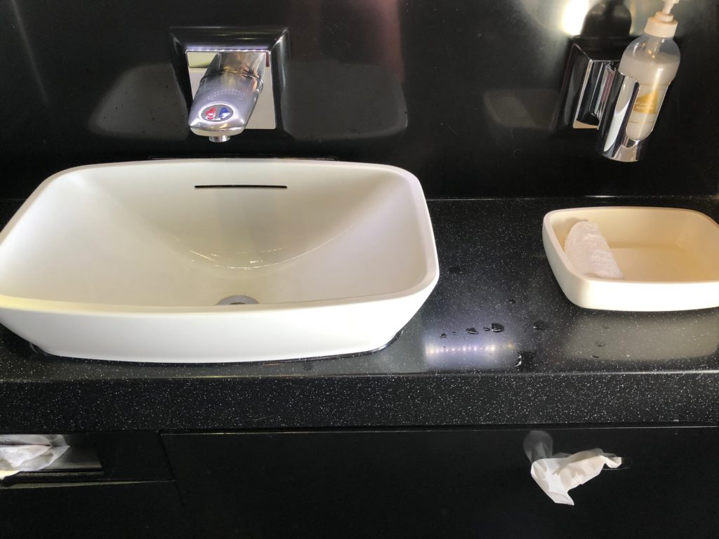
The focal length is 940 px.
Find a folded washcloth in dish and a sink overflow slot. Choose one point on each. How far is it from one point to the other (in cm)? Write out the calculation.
Folded washcloth in dish: at (591, 251), depth ≈ 103.2 cm
Sink overflow slot: at (240, 187), depth ≈ 110.5 cm
Offset in the image plane ≈ 40.3 cm
Depth offset = 110.5 - 103.2 = 7.3 cm
Distance = √(offset in the image plane² + depth offset²) = √(40.3² + 7.3²) = 41.0 cm
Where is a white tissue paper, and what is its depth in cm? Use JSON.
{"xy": [563, 467], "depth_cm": 101.3}
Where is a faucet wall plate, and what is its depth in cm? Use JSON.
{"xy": [232, 42], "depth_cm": 107.4}
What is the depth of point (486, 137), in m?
1.15
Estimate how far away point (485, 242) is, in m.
1.12
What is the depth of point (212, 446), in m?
1.00
